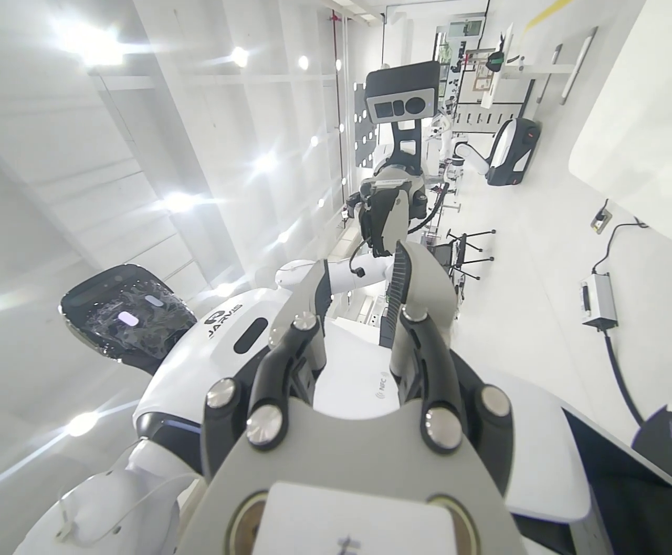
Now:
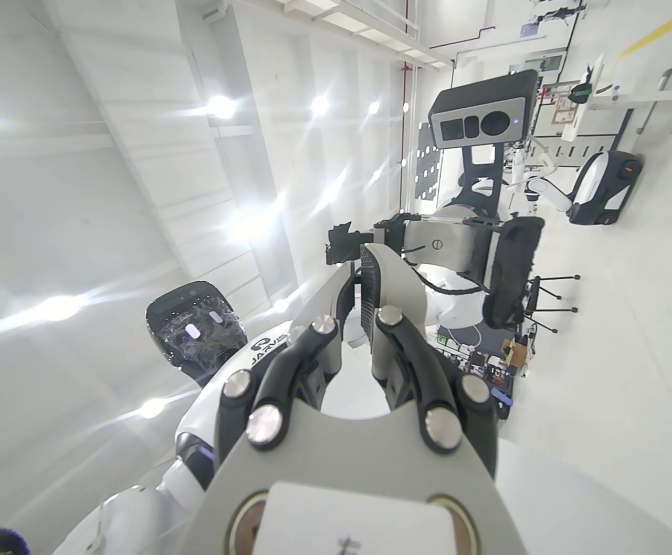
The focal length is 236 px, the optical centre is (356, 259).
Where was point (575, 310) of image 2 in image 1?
[492, 259]
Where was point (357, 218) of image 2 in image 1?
[299, 190]
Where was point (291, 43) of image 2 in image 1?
out of view
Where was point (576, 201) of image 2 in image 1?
[492, 164]
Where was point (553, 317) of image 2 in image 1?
[476, 266]
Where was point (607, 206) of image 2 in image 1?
[515, 168]
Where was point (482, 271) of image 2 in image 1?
moved
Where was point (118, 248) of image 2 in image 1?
out of view
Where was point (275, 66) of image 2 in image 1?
out of view
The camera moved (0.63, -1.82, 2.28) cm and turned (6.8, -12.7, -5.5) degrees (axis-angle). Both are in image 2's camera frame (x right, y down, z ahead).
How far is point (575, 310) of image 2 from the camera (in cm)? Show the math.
Match in image 1: (492, 259)
Lens distortion: small
With the camera's turn undone = (492, 259) rotated by (-6.8, 12.7, 5.5) degrees = (573, 308)
Parallax in x = 573 − 575 = -2 px, too small to triangulate
Estimated depth ≈ 219.1 cm
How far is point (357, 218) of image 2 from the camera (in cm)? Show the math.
Match in image 1: (299, 190)
Lens distortion: small
With the camera's turn undone = (299, 190) rotated by (-6.8, 12.7, 5.5) degrees = (358, 218)
Parallax in x = 358 − 357 = 1 px, too small to triangulate
Estimated depth ≈ 611.6 cm
